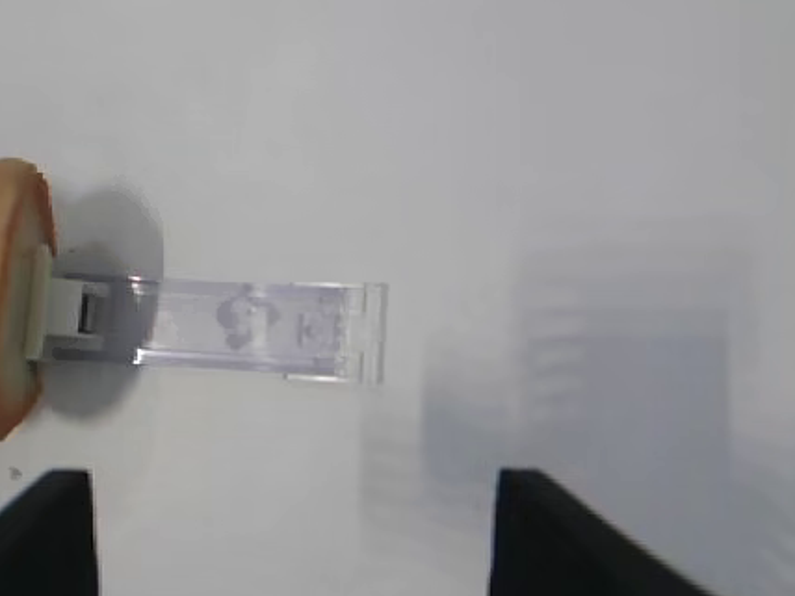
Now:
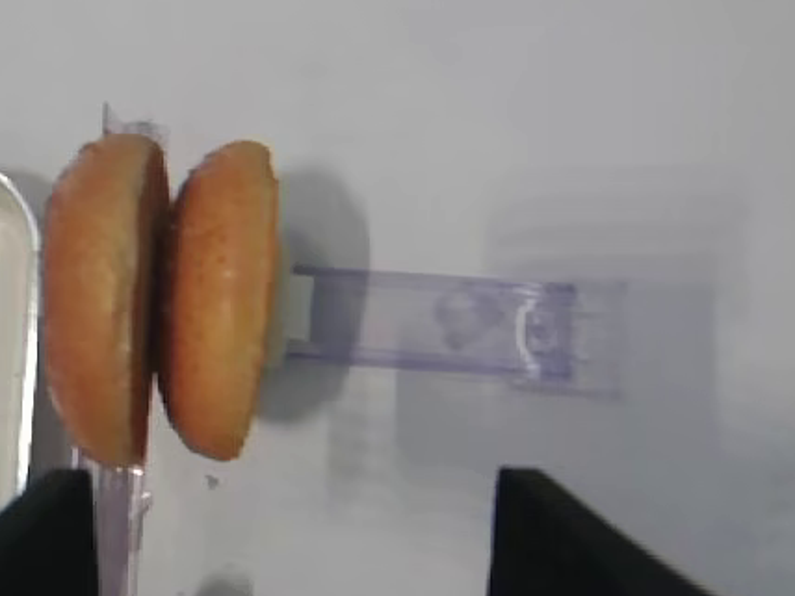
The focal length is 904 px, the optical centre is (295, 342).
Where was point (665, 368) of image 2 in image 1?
[421, 364]
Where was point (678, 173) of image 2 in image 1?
[431, 190]
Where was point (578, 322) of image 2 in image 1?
[344, 323]
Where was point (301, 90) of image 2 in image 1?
[101, 117]
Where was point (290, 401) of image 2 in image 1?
[89, 398]
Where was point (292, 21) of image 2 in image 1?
[93, 56]
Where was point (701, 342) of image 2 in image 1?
[452, 341]
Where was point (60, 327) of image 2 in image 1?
out of view
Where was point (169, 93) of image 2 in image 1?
out of view
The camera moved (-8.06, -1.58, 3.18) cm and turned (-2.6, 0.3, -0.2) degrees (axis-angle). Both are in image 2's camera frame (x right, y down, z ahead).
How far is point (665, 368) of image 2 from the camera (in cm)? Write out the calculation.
Same point in image 1: (421, 364)
Lens distortion: small
With the camera's turn undone = (421, 364) rotated by (2.6, -0.3, 0.2) degrees = (416, 323)
Shift in x = 416 - 665 = -249 px
Pixels from centre = 416 - 295 = 121 px
Depth = (focal length * move right - pixels from centre * move ahead) / shift = (904 * (-8.06) - 121 * 3.18) / (-249) = (-7286.24 - 384.78) / (-249) = -7671.02 / (-249) = 30.8 cm
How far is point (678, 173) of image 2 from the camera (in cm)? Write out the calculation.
Same point in image 1: (431, 190)
Lens distortion: small
With the camera's turn undone = (431, 190) rotated by (2.6, -0.3, 0.2) degrees = (428, 148)
Shift in x = 428 - 678 = -250 px
Pixels from centre = 428 - 295 = 133 px
Depth = (focal length * move right - pixels from centre * move ahead) / shift = (904 * (-8.06) - 133 * 3.18) / (-250) = (-7286.24 - 422.94) / (-250) = -7709.18 / (-250) = 30.8 cm
